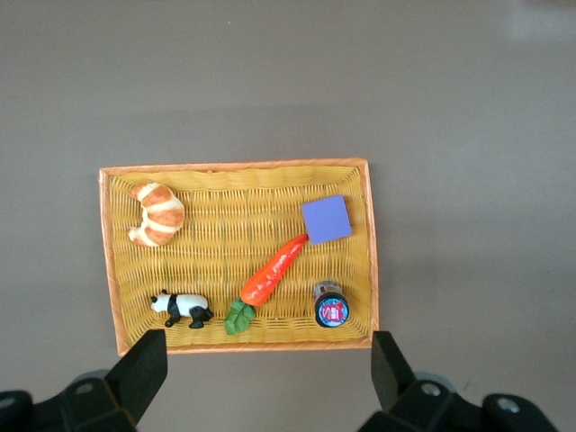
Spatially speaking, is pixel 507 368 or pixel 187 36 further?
pixel 507 368

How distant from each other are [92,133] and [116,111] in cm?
5.4

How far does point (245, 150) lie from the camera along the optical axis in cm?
56.7

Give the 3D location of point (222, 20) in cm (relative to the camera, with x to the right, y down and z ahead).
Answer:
(-10.9, -32.0, 55.5)

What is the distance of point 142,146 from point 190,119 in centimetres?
9.0

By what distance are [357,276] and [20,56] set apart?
0.64 m

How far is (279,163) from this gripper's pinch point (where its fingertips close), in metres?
0.37

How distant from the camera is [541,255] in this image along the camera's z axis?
1.905ft

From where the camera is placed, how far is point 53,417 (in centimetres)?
9.9

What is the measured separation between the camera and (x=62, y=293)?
57.9cm

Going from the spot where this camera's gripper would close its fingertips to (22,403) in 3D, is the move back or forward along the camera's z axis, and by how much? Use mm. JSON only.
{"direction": "back", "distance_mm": 67}

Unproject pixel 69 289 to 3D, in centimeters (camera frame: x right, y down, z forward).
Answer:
(-37.0, 11.6, 57.8)

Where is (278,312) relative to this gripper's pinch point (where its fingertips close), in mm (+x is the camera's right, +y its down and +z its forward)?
(-10, 91, 411)

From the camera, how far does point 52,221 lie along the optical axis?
0.57m

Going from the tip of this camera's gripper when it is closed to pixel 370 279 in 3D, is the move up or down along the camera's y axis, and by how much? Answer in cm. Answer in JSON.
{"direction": "down", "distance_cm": 2.6}

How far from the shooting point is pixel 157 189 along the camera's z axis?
20.65 inches

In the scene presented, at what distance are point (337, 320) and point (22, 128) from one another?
1.922 ft

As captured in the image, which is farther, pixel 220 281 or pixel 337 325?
pixel 220 281

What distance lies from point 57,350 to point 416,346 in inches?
23.92

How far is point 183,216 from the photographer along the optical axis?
0.54 m

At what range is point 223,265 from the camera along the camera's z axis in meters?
0.57

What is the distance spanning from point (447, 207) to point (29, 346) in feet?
2.42

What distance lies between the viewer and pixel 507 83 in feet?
1.85

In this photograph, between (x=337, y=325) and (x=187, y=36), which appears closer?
(x=337, y=325)

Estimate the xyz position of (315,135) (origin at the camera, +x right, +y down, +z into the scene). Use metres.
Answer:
(0.040, -0.137, 0.566)
